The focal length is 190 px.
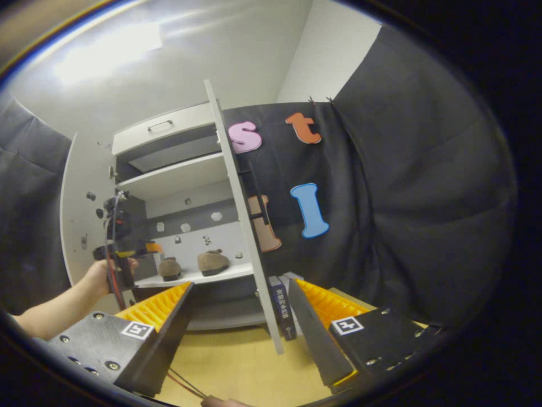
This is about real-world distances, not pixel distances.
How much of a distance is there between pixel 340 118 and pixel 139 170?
53.14 inches

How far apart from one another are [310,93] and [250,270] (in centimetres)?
170.7

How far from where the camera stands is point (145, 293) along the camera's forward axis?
495 millimetres

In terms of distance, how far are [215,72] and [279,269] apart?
6.865 ft

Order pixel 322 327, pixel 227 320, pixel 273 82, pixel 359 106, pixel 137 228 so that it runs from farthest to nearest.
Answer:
pixel 273 82, pixel 359 106, pixel 137 228, pixel 227 320, pixel 322 327

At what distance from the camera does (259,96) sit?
1.991 metres

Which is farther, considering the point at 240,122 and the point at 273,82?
the point at 273,82

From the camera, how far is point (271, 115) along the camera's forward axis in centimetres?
106.5

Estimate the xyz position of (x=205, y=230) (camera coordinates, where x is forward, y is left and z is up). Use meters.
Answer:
(0.800, 0.304, -0.144)

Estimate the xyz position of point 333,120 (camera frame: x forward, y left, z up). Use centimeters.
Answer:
(110.5, -46.4, 65.2)

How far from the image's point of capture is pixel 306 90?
1.417 metres

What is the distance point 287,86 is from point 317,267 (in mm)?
2126

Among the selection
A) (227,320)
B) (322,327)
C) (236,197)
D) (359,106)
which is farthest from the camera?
(359,106)

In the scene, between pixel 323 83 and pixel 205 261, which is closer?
pixel 205 261

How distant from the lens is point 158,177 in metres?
0.624

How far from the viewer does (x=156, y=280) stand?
0.513m

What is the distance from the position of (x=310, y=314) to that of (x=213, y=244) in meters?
0.771

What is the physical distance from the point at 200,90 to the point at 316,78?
4.068 ft

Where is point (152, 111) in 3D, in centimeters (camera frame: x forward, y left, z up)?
(150.5, 130.0, 124.4)

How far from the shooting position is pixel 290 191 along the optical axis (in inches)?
37.63

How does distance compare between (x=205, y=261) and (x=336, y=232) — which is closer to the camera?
(x=205, y=261)

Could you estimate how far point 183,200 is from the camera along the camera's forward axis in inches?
32.07

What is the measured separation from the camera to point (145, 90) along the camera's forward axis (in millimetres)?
1164
